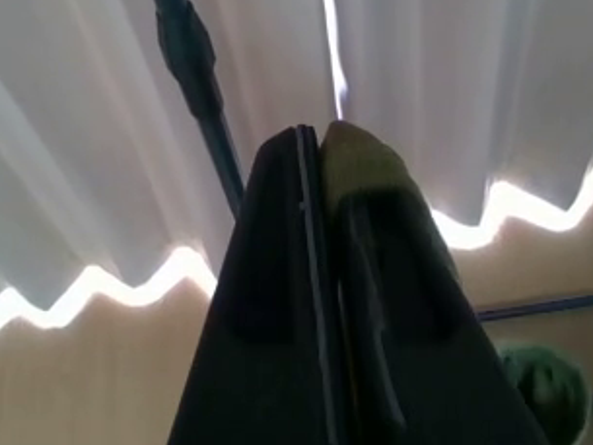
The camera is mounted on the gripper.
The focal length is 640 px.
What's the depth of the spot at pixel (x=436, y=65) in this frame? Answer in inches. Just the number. 33.0
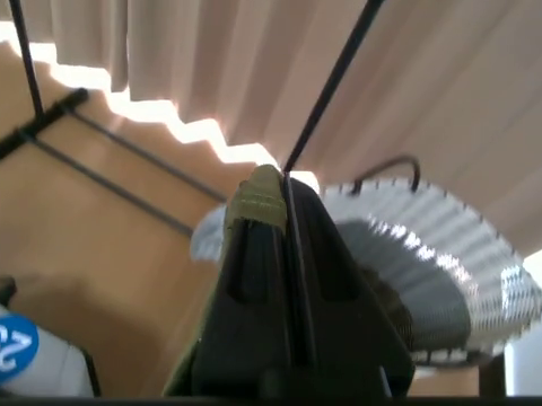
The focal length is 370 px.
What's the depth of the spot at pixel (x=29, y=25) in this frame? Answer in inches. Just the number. 43.0
